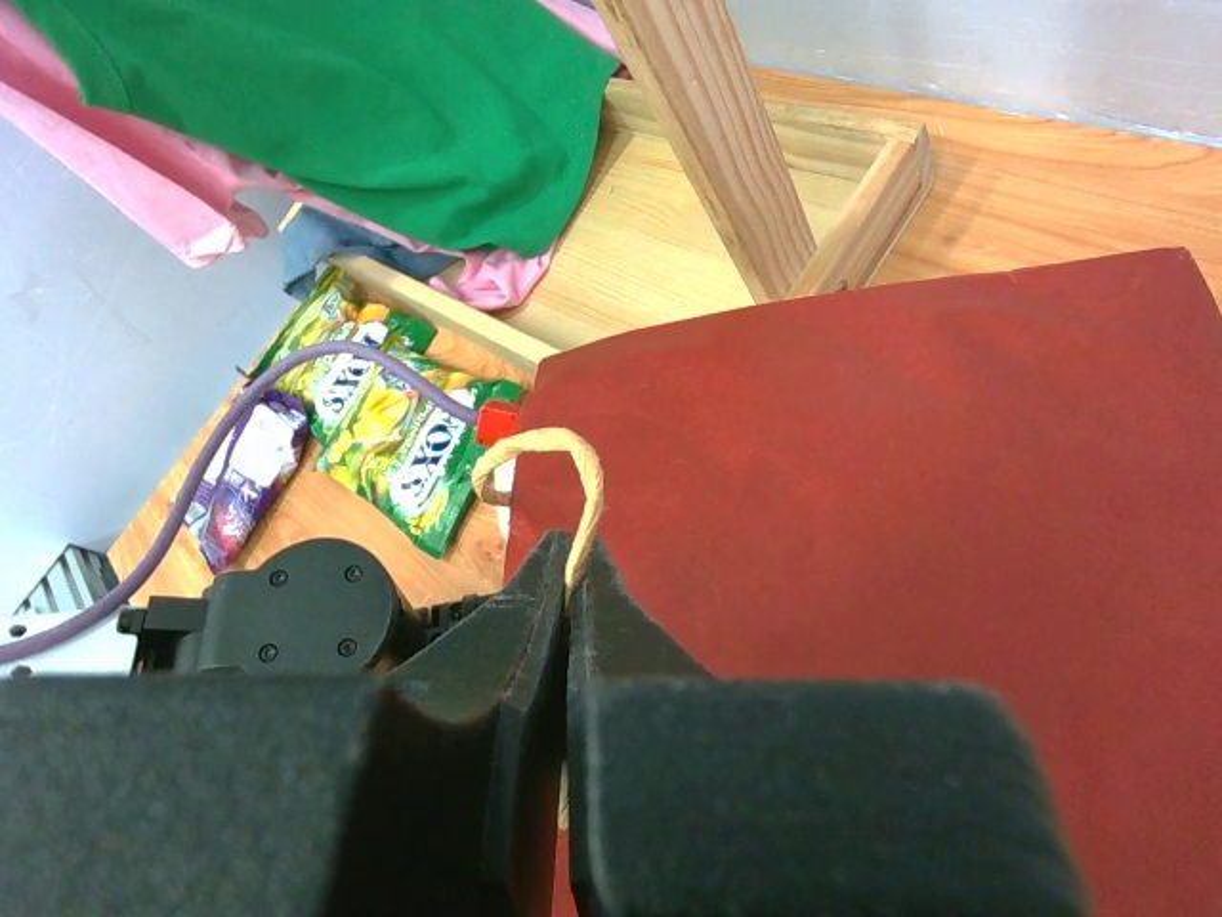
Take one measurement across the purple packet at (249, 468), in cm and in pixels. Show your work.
Actual size ≈ 15.9 cm
Edge pixels: (199, 545), (297, 397)
Apparent size = √((297 − 199)² + (545 − 397)²) = 178 px
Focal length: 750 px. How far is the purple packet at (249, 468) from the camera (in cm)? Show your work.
Distance = focal length × actual size / apparent size = 750 × 15.9 / 178 = 67.0 cm
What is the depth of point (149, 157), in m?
0.497
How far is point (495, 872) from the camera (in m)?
0.061
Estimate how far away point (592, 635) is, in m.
0.091
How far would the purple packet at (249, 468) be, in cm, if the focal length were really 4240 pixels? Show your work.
Distance = focal length × actual size / apparent size = 4240 × 15.9 / 178 = 378.7 cm
